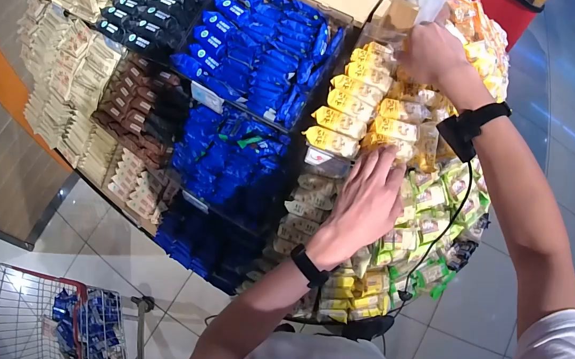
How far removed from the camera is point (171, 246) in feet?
3.013

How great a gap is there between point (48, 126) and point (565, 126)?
128.64 inches

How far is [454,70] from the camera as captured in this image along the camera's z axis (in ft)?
1.216

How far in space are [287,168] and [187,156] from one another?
25.4cm

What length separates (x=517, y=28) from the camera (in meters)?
1.784

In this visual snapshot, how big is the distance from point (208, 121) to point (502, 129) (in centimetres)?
62.3

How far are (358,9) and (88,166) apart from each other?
1.006 m

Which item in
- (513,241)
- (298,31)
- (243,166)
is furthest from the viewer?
(243,166)

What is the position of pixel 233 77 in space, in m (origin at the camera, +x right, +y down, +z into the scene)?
(-0.106, -0.193, 0.602)

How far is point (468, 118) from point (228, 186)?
559mm

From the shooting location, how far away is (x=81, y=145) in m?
1.019

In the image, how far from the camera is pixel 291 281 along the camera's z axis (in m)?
0.440

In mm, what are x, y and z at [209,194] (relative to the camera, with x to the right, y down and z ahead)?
(-191, 38, 781)

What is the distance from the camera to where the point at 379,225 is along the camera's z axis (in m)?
0.448

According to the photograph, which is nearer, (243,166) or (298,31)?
(298,31)

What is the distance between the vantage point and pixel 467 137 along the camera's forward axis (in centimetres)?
37.3

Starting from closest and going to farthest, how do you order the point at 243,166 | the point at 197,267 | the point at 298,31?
1. the point at 298,31
2. the point at 243,166
3. the point at 197,267

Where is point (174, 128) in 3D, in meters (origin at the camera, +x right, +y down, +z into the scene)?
(-0.288, -0.123, 0.789)

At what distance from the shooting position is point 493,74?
1.747 feet

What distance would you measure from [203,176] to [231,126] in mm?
141

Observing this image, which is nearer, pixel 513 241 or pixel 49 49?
pixel 513 241

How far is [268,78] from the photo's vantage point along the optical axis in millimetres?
582

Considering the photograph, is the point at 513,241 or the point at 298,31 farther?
the point at 298,31
